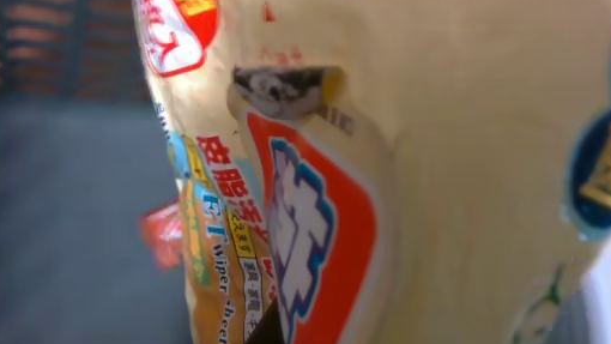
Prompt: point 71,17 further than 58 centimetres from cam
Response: No

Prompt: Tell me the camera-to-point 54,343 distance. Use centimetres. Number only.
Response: 29.3

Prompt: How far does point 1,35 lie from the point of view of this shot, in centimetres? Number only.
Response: 24.6

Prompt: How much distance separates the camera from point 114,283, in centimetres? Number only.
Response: 32.4

